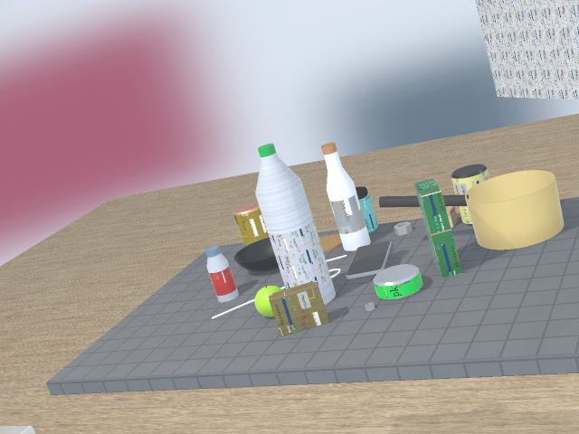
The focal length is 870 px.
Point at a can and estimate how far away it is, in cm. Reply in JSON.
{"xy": [397, 282], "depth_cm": 152.2}
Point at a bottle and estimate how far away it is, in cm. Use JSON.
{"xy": [345, 202], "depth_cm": 181.6}
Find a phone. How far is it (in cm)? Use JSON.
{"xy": [369, 259], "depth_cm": 174.3}
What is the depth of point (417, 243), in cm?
177.4
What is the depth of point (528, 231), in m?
1.58
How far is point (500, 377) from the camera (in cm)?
298.9
